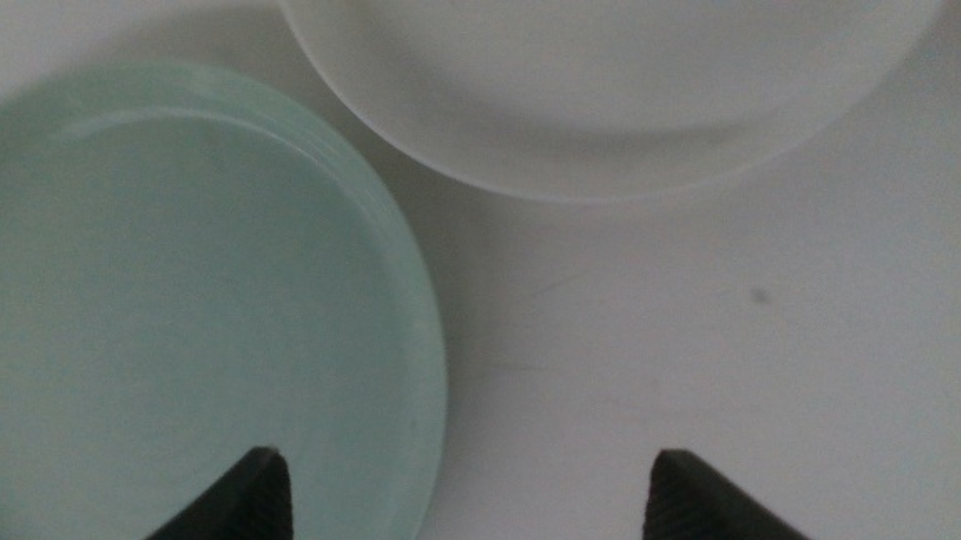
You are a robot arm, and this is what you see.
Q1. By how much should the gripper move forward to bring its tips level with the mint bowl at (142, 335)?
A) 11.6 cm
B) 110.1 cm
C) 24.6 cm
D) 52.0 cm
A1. A

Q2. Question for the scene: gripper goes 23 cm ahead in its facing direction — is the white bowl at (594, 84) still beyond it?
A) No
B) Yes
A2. A

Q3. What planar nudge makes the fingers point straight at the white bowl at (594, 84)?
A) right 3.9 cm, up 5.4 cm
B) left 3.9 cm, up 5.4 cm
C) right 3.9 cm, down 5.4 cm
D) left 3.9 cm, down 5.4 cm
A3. A

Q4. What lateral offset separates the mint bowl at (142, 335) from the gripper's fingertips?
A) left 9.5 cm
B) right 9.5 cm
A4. A

